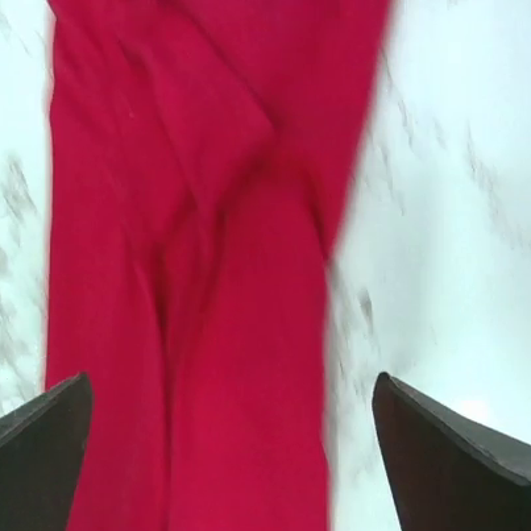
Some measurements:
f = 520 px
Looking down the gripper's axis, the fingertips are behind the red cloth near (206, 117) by 22.0 cm.
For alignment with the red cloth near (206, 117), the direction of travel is left.
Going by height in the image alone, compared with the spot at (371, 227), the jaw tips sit lower.
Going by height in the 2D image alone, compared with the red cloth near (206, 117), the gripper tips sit lower.
